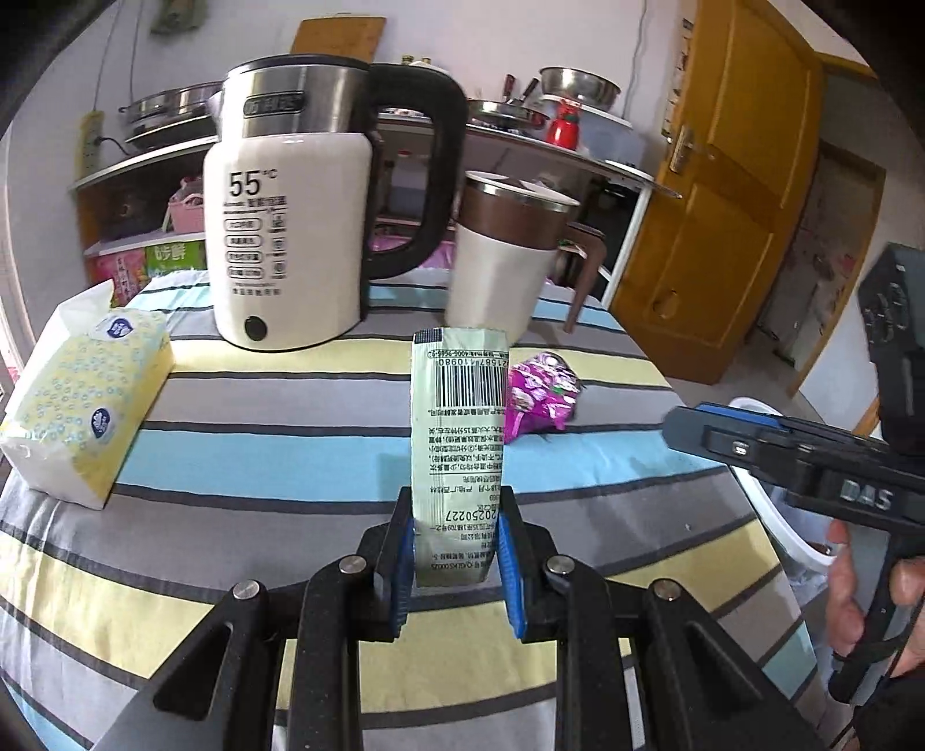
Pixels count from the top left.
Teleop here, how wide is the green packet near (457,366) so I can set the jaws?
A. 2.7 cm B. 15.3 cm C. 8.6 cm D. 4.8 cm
A.
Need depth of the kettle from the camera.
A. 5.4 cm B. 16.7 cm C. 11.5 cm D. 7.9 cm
B.
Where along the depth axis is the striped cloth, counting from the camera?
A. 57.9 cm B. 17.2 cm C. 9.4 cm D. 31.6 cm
B.
